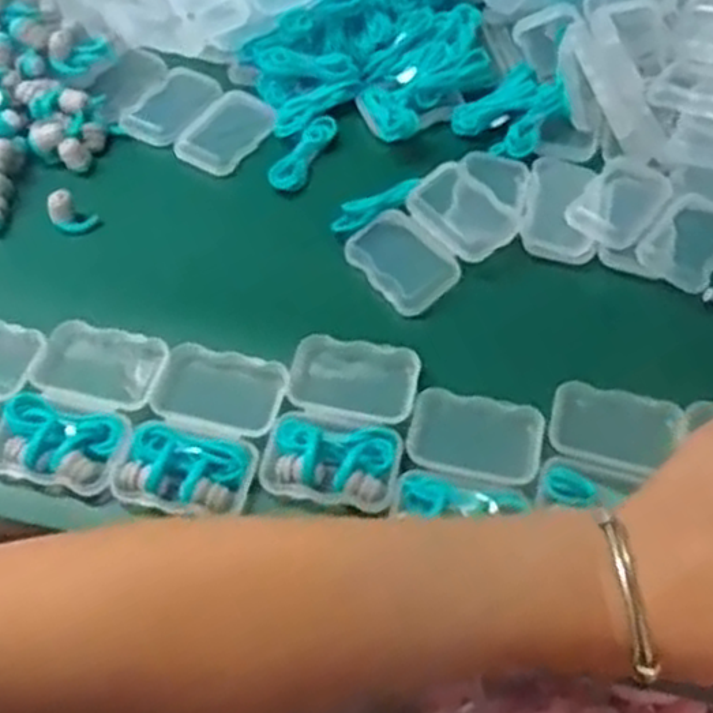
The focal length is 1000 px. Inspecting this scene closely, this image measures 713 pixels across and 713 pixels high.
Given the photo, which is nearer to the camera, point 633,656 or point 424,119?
point 633,656

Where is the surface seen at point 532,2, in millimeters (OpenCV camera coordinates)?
(96, -192, 520)

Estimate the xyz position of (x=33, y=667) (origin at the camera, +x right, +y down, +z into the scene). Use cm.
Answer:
(-8.2, 7.8, 27.0)

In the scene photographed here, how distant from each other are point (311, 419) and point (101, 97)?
9.29 inches

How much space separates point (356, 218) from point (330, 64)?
0.10m

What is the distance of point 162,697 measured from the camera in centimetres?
28.2

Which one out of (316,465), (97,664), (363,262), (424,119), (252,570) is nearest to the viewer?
(97,664)

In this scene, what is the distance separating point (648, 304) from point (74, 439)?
0.27m

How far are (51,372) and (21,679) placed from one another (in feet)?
0.69

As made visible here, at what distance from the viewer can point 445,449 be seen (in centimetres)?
43.6

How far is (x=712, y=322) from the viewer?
47.5cm

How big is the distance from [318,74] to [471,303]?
156 mm

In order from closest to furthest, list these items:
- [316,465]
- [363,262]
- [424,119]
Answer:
[316,465], [363,262], [424,119]

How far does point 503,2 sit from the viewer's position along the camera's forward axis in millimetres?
527

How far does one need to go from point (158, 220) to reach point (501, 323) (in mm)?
192

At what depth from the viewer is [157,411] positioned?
442 mm

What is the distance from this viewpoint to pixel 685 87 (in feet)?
1.68

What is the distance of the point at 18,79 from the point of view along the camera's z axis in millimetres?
527

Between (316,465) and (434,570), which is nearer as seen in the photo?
(434,570)

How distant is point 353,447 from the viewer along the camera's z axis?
0.42 metres

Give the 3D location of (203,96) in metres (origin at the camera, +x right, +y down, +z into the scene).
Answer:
(-0.087, -0.149, 0.561)

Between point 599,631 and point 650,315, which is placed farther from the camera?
point 650,315

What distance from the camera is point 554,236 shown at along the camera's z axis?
1.634 ft
